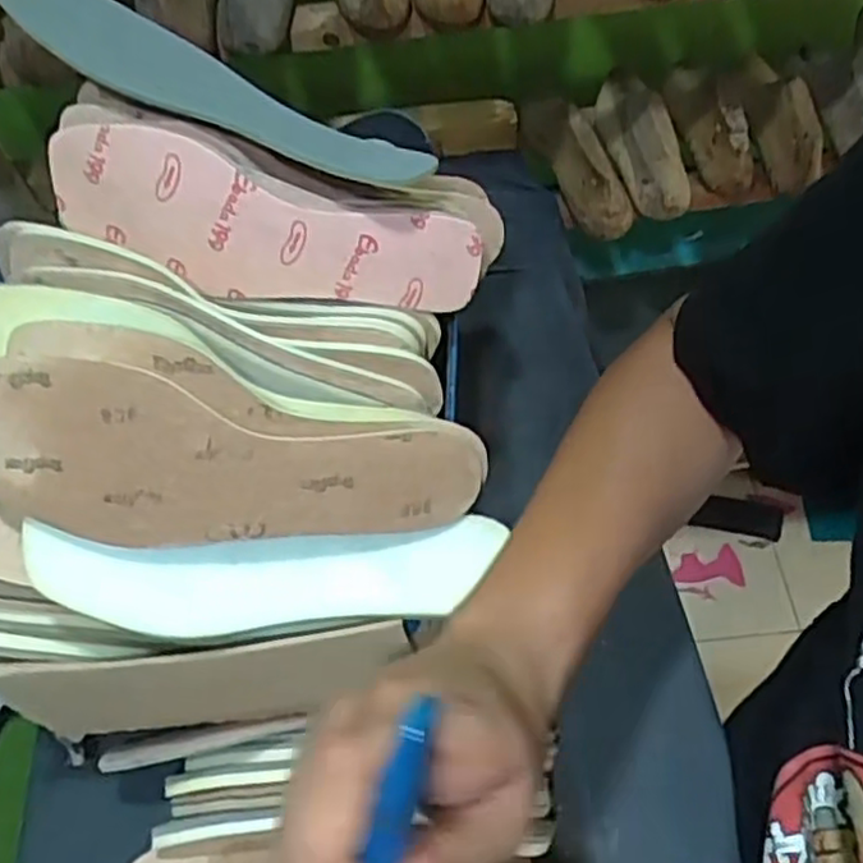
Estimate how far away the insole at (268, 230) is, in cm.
46.6
